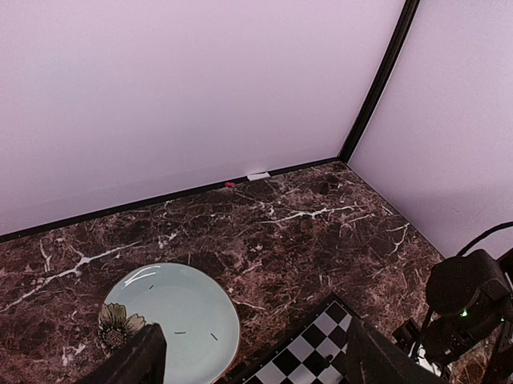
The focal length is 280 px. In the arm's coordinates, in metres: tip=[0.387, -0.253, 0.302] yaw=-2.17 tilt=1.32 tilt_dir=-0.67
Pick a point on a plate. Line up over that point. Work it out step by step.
Plate: at (175, 296)
Going straight down, the gripper lands: below the image
Offset right in the image ≈ -0.049 m
Offset up in the image ≈ 0.163 m
Image right, in the arm's axes = (cos(yaw), sin(yaw)) = (cos(-2.17), sin(-2.17)) = (-0.564, -0.826)
Image up, in the arm's axes = (-sin(yaw), cos(yaw)) = (0.826, -0.564)
Move = offset right × image right + offset up × image up = -0.049 × (-0.564, -0.826) + 0.163 × (0.826, -0.564) = (0.162, -0.051) m
Goal = tip + move = (0.387, -0.253) + (0.162, -0.051) = (0.549, -0.304) m
Length of the move = √(0.162² + (-0.051)²) = 0.170 m
Lined up before moving (within 0.02 m)? 0.170 ≥ 0.02, so no
